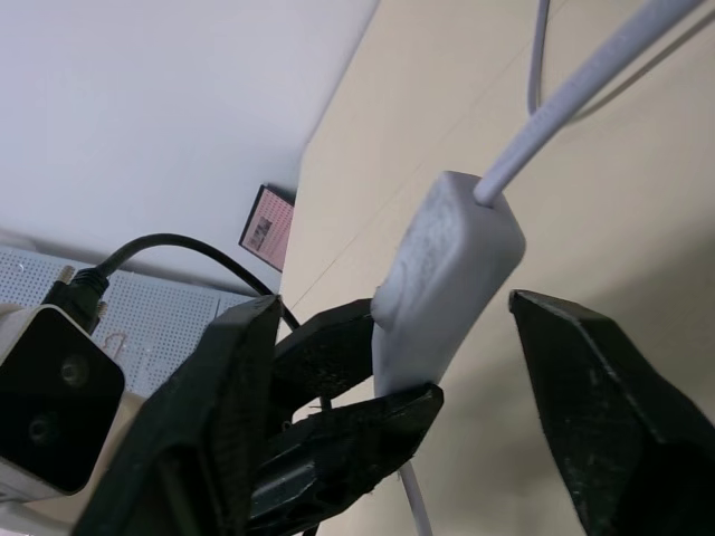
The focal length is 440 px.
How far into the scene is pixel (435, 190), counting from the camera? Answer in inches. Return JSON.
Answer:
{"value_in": 3.4}
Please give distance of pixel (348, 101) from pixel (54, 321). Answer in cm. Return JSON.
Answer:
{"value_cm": 52.4}
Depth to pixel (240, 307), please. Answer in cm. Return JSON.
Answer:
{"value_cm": 8.9}
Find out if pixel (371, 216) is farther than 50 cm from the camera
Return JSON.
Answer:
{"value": false}
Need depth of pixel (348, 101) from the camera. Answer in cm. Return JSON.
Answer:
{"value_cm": 58.3}
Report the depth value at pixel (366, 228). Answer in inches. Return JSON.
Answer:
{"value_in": 16.3}
